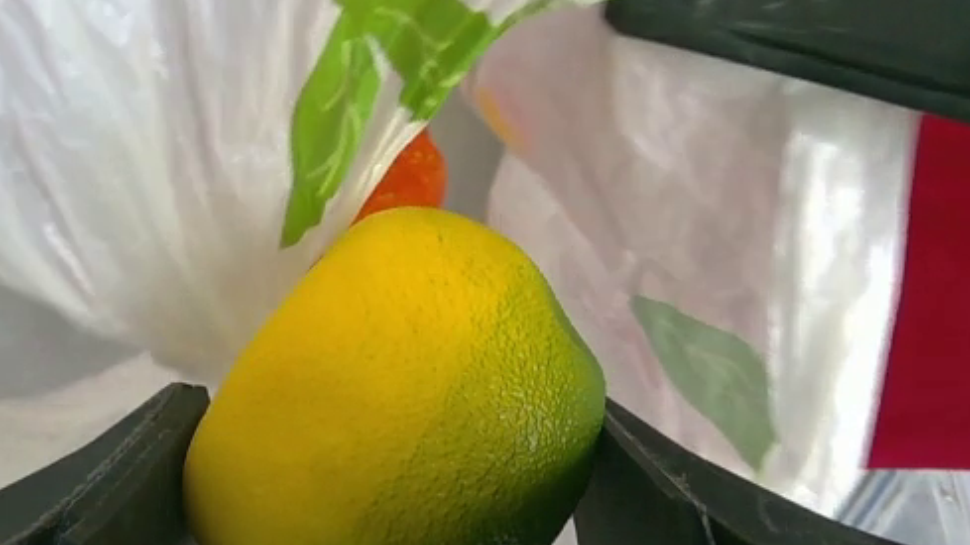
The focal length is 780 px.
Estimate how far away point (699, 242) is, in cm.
15.3
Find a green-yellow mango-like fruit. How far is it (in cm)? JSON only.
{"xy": [395, 429], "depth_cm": 10.5}
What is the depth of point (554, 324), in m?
0.118
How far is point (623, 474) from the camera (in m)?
0.107
